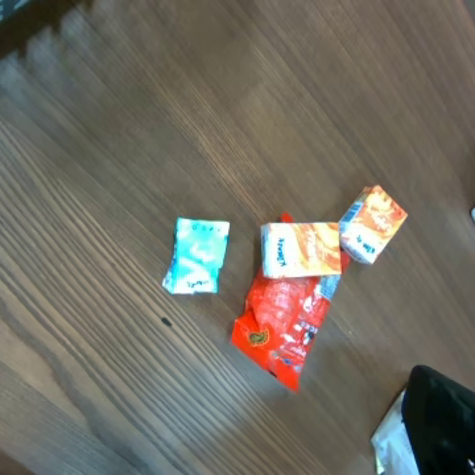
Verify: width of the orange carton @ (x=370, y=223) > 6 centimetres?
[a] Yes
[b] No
a
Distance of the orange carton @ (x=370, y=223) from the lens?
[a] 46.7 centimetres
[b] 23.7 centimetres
a
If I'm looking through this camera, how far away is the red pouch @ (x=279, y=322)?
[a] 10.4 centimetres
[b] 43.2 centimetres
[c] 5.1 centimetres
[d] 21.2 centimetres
b
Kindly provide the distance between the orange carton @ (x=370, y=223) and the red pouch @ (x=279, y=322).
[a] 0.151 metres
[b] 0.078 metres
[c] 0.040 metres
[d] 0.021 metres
a
